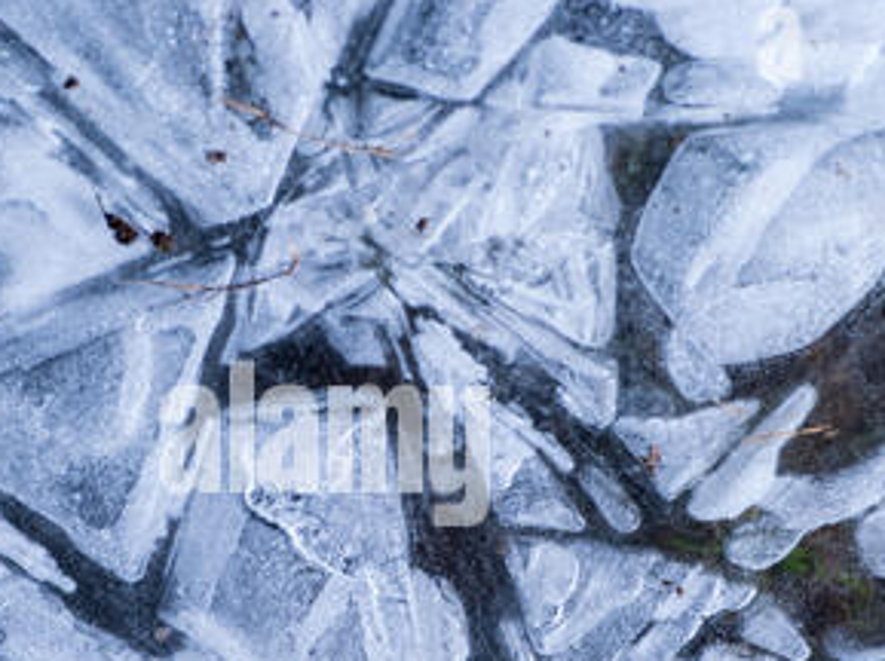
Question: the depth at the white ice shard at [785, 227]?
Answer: 31.9 cm

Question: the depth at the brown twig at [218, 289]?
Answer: 31.8 cm

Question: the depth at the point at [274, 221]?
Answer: 31.7 cm

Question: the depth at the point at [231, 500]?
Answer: 32.5 cm

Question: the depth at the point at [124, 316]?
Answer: 31.6 cm

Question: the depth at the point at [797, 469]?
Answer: 33.5 cm

